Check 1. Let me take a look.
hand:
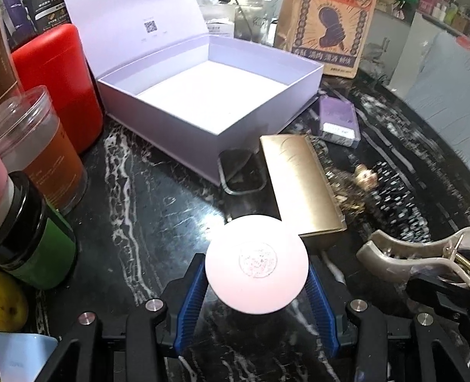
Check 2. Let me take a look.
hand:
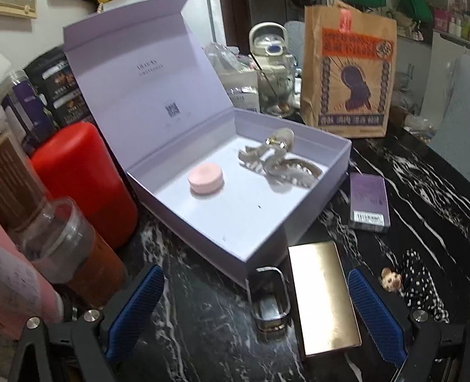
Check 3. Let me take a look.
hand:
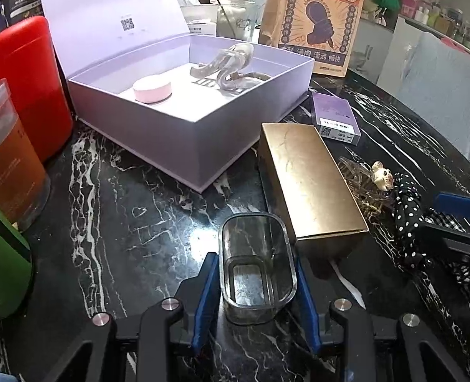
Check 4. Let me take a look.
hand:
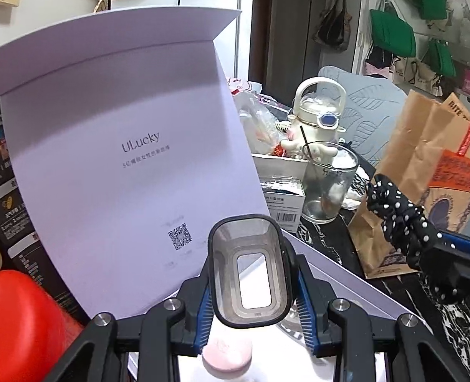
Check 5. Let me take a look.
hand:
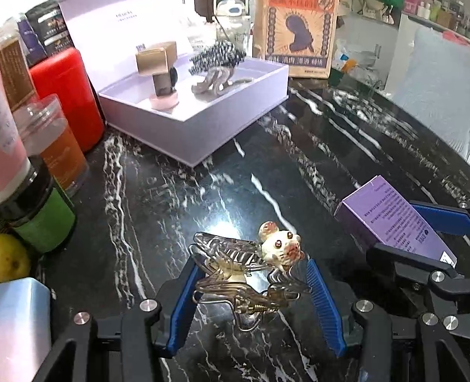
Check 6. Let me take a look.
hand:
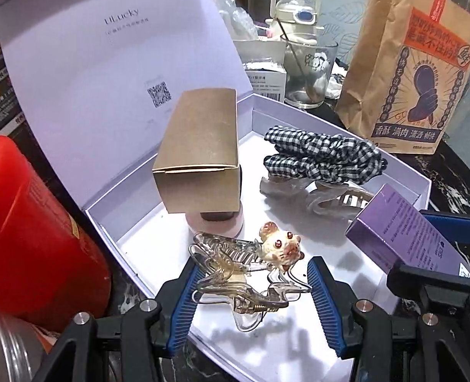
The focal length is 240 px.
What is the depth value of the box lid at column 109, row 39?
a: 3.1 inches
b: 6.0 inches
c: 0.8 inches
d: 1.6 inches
b
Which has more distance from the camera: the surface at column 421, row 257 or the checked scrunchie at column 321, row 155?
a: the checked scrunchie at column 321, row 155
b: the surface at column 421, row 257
a
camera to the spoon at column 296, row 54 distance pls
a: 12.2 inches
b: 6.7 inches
a
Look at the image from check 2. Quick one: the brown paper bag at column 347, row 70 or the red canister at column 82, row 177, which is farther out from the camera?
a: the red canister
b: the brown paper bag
b
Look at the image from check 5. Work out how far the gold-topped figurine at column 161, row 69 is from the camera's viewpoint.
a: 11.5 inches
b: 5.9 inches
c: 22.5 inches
a
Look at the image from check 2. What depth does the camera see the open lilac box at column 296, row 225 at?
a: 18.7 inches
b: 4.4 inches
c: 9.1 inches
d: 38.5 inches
c
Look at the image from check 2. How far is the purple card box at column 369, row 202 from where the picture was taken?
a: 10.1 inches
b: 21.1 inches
a
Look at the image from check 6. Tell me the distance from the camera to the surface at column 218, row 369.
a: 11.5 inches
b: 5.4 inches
b
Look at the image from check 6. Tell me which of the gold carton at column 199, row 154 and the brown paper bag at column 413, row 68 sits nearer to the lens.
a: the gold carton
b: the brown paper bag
a
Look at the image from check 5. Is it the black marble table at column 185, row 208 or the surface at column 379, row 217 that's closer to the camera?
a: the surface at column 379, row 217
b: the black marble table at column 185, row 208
a
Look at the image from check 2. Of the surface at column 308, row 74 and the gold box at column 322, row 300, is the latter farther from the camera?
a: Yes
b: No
b
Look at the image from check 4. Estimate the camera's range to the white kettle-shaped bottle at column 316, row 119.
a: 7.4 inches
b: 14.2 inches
b
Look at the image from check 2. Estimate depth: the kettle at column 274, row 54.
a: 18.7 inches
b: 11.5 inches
a
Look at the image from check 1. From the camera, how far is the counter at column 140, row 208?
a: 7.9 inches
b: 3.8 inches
a
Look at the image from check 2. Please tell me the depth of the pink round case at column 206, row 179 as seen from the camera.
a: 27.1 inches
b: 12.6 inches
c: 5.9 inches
b
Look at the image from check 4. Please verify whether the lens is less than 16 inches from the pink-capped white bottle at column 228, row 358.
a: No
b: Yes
b
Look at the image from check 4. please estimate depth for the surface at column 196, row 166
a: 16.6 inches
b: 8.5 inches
b
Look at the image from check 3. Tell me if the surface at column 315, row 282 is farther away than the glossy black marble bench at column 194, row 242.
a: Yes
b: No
b
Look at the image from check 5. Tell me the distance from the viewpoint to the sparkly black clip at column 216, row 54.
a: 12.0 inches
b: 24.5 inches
a
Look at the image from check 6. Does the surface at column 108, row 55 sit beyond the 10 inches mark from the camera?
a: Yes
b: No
b
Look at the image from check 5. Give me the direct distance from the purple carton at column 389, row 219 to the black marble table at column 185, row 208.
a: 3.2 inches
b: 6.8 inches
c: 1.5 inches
b
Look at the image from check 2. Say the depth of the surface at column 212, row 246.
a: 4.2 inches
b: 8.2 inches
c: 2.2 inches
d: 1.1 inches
b
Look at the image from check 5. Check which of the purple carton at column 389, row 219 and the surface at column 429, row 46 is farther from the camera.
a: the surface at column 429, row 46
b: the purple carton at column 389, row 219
a
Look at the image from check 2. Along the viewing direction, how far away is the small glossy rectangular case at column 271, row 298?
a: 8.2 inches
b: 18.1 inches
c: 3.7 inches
a
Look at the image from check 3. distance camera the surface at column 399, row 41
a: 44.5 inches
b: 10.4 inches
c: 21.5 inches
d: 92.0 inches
a
